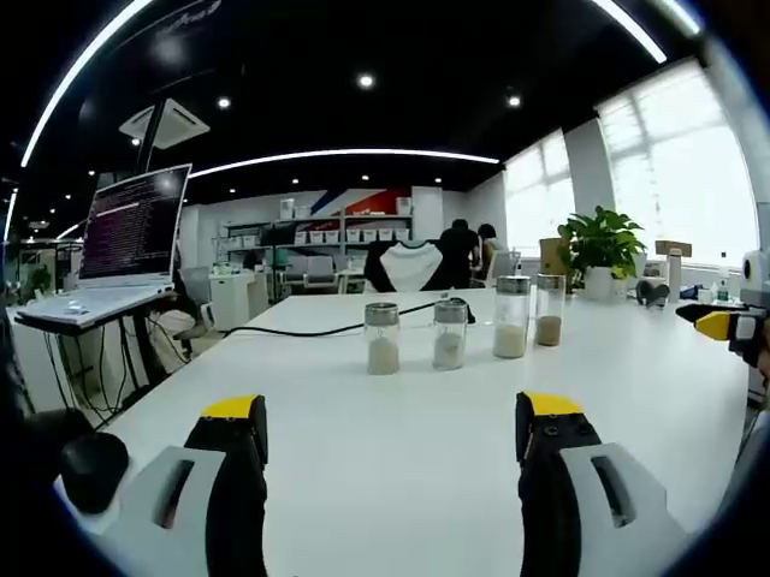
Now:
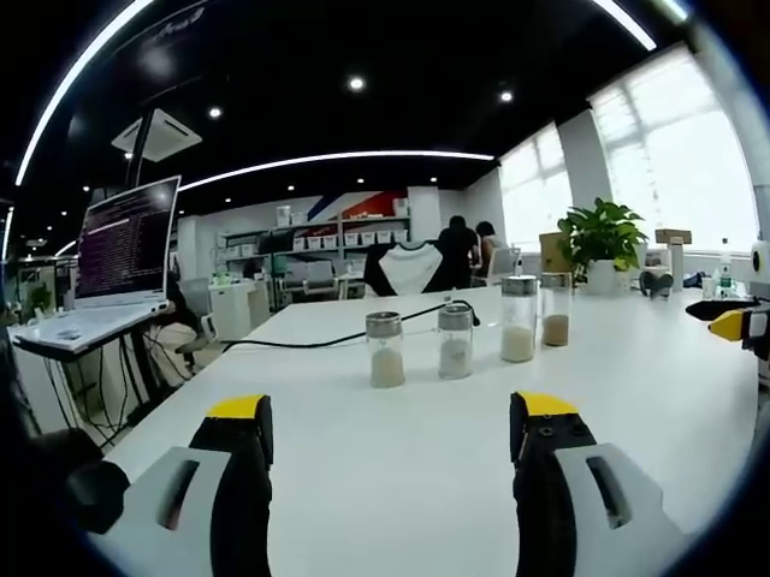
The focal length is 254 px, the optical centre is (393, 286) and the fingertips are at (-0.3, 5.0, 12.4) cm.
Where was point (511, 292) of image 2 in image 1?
[506, 291]
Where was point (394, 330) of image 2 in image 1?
[392, 319]
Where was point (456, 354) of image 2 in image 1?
[450, 347]
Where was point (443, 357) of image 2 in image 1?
[437, 350]
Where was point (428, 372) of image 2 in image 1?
[423, 362]
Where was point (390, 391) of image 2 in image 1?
[385, 378]
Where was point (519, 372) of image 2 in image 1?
[510, 367]
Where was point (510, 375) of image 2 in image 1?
[502, 370]
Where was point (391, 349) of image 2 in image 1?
[388, 339]
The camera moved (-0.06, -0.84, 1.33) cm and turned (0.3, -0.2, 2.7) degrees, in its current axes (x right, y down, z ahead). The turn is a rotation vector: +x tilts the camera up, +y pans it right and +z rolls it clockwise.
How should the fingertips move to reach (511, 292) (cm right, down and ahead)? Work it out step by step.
In image 1: (506, 291)
Lens distortion: small
Corrected for the turn = (506, 291) rotated by (-0.3, 0.2, -2.7) degrees = (507, 287)
Parallax in y = 287 - 292 = -5 px, too small to triangulate
Depth by eye ≈ 32.3 cm
Right of the camera ≈ 16.4 cm
Down from the camera ≈ 0.9 cm
Offset = (right, down, depth) - fingertips = (16.4, 0.9, 32.3) - (-0.3, 5.0, 12.4) = (16.7, -4.1, 19.9) cm
Would closing now pinch that exact spot? no
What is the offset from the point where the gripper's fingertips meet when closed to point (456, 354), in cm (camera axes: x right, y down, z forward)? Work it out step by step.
In image 1: (450, 347)
Lens distortion: small
Corrected for the turn = (450, 347) rotated by (-0.3, 0.2, -2.7) degrees = (454, 346)
Parallax in y = 346 - 354 = -8 px, too small to triangulate
Depth by eye ≈ 30.4 cm
Right of the camera ≈ 8.0 cm
Down from the camera ≈ 8.5 cm
Offset = (right, down, depth) - fingertips = (8.0, 8.5, 30.4) - (-0.3, 5.0, 12.4) = (8.3, 3.5, 18.0) cm
Would closing now pinch that exact spot? no
